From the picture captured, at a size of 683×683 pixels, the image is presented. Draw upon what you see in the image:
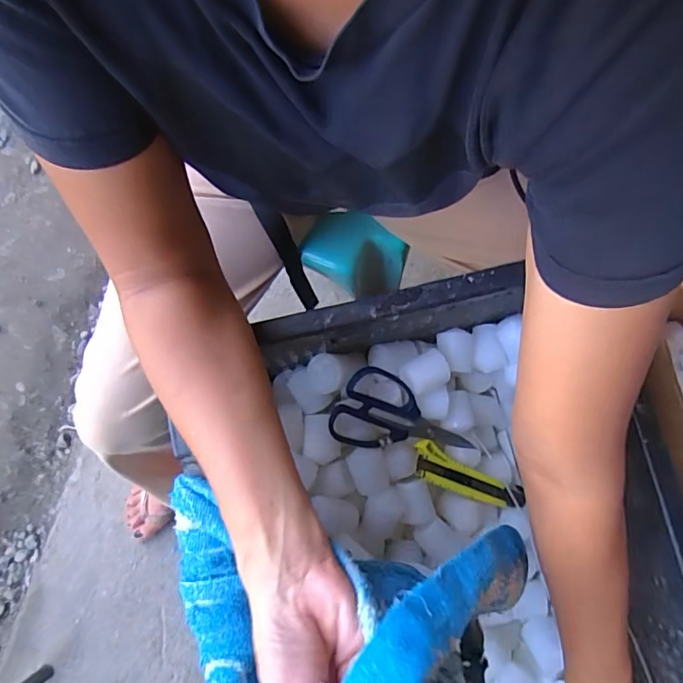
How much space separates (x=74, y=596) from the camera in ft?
3.000

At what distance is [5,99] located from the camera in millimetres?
234

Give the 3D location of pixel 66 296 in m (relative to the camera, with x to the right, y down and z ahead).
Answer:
(-0.570, -0.094, 1.025)

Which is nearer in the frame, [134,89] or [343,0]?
[343,0]

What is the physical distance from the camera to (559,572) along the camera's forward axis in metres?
0.366

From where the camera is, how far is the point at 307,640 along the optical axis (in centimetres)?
28.4

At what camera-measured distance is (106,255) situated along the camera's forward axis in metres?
0.316

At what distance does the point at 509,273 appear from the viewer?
0.397 meters

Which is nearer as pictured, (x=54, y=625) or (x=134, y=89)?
(x=134, y=89)

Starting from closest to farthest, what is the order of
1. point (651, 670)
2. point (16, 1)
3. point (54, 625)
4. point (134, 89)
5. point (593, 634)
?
1. point (16, 1)
2. point (134, 89)
3. point (593, 634)
4. point (651, 670)
5. point (54, 625)

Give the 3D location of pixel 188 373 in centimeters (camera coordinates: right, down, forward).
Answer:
(-10.0, 2.1, 32.1)

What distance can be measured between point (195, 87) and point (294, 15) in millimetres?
60

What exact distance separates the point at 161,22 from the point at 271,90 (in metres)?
0.056

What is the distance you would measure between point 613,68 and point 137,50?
198 millimetres

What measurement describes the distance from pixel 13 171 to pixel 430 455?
1.100 meters

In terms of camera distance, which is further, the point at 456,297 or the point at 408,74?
the point at 456,297

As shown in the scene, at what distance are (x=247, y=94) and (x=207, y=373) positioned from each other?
168 mm

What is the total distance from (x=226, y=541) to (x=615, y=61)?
349mm

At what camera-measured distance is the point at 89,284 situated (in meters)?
1.042

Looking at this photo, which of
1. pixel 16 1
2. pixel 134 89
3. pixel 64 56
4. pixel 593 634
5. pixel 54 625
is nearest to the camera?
pixel 16 1

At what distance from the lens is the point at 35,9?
200mm

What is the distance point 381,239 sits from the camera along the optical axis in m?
0.618

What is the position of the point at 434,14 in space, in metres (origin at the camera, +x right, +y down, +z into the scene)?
(0.036, -0.128, 0.193)
